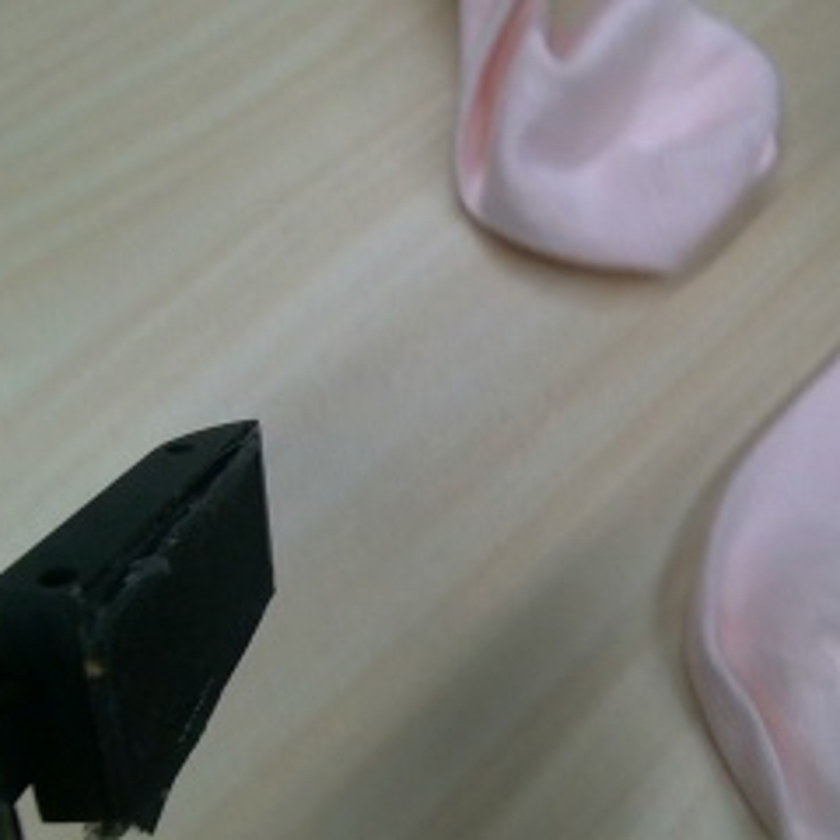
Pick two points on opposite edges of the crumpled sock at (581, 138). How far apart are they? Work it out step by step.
True size ≈ 7.7 cm
Edge pixels: (456, 138), (775, 138)
Size in the image = 775 − 456 = 319 px
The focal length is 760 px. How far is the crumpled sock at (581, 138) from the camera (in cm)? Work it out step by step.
Distance = focal length × true size ÷ size in the image = 760 × 7.7 ÷ 319 = 18.3 cm
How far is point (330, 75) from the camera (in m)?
0.20
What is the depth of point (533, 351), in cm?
17.2
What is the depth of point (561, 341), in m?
0.17
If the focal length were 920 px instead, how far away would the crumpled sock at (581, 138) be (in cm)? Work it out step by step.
Distance = focal length × true size ÷ size in the image = 920 × 7.7 ÷ 319 = 22.2 cm
